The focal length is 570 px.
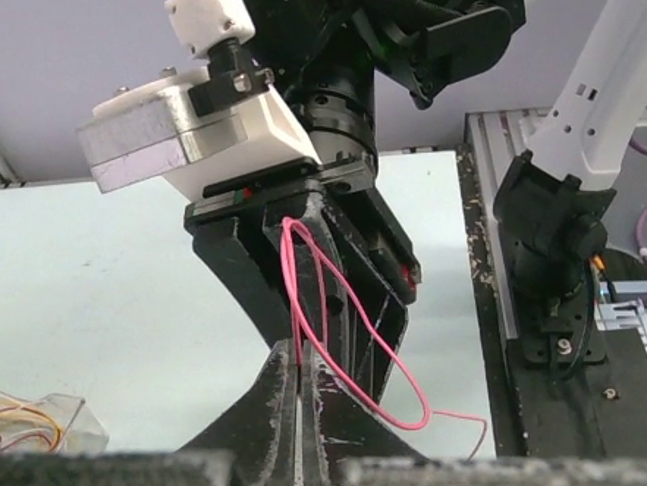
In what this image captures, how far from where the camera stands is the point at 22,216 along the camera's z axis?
809 millimetres

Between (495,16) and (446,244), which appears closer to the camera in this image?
(495,16)

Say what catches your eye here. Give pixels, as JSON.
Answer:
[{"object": "thin pink cable", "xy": [344, 314]}]

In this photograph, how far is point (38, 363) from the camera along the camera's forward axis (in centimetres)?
60.9

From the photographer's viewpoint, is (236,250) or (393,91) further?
(393,91)

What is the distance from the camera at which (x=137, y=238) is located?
2.413 feet

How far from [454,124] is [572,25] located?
0.186 metres

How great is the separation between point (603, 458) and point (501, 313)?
16.6cm

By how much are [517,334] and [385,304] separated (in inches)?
13.09

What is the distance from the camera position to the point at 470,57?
281 millimetres

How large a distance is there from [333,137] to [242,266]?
0.074 metres

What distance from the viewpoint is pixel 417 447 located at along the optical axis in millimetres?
482

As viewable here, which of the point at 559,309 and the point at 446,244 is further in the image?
the point at 446,244

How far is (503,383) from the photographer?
1.710 ft

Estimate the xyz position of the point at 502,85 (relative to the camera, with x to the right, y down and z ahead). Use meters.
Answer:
(0.239, -0.209, 0.788)

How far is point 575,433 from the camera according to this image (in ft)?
1.534

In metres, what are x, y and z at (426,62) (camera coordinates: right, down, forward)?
(0.048, -0.084, 0.276)

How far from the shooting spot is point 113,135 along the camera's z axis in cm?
17.9
